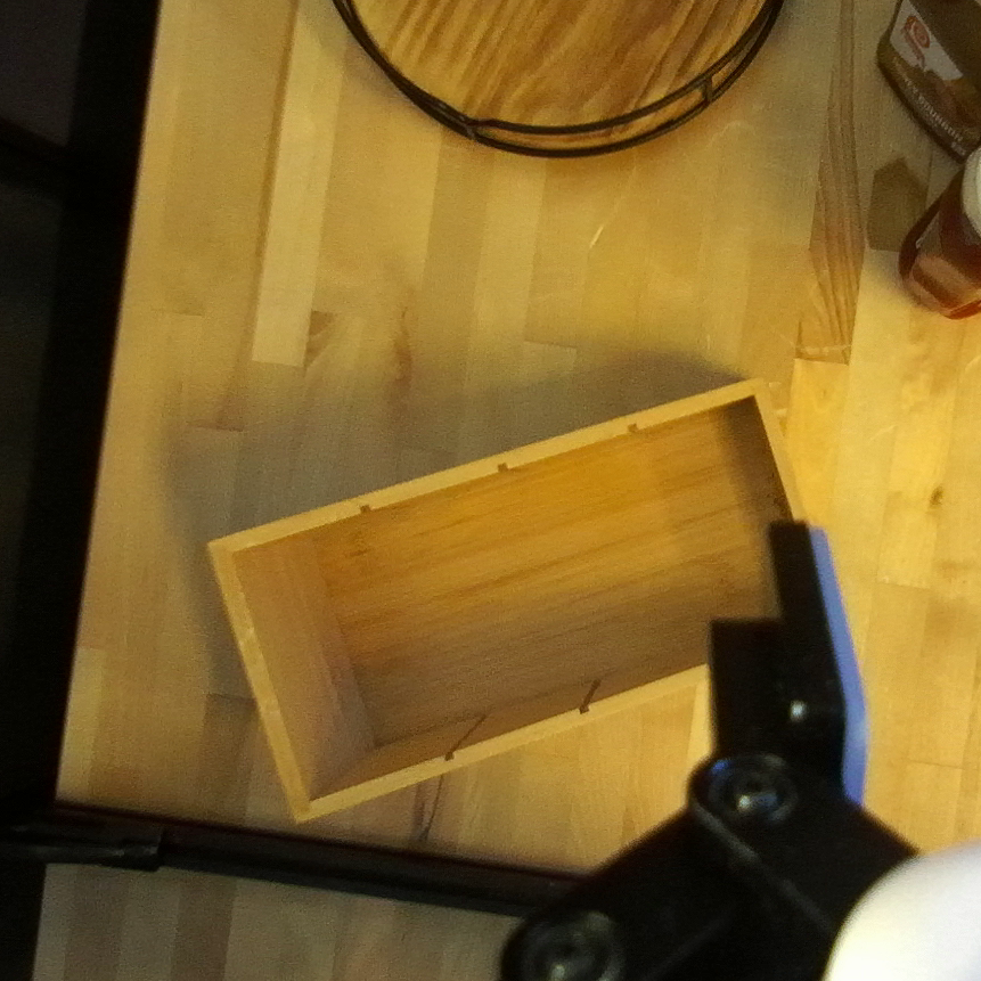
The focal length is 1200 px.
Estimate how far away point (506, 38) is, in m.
0.598
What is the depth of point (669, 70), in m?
0.596
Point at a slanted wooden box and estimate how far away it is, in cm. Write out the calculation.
Position in the image: (475, 604)
Edges: (251, 683), (794, 513)
Size in pixels = sqrt((794 - 251)**2 + (683 - 513)**2) = 569 px
Actual size ~ 26.6 cm
Depth = focal length * actual size / size in pixels = 1200 * 26.6 / 569 = 56.1 cm
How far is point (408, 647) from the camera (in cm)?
61.5
